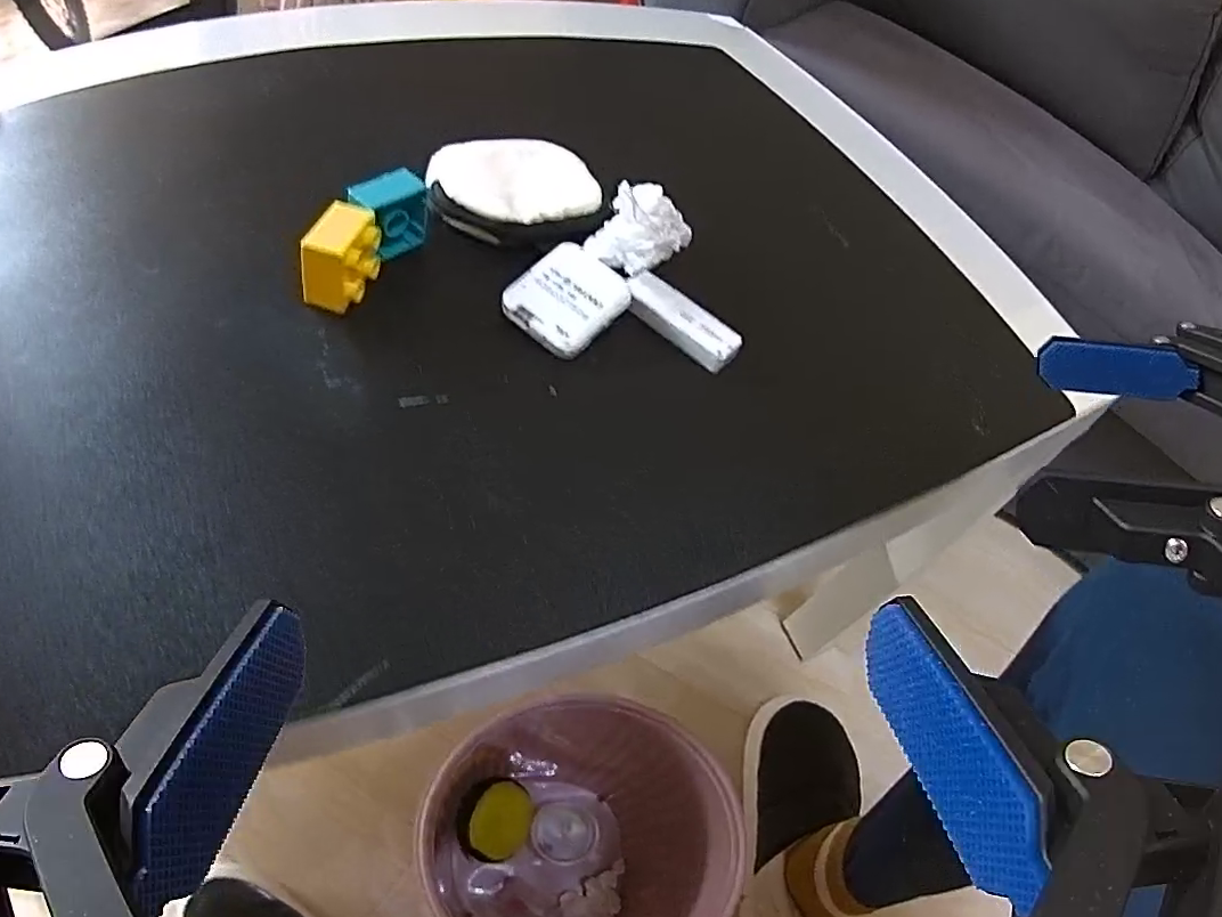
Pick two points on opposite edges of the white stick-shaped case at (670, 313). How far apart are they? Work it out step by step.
True size ~ 5.9 cm
Endpoints: (625, 281), (732, 359)
Apparent size = sqrt((732 - 625)**2 + (359 - 281)**2) = 132 px
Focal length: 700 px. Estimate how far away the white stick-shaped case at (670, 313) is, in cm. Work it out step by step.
Depth = focal length * true size / apparent size = 700 * 5.9 / 132 = 31.3 cm
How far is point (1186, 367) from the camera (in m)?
0.163
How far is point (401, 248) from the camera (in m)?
0.304
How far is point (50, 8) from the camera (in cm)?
101.6
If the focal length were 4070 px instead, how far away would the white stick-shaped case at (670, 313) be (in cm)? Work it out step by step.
Depth = focal length * true size / apparent size = 4070 * 5.9 / 132 = 181.9 cm
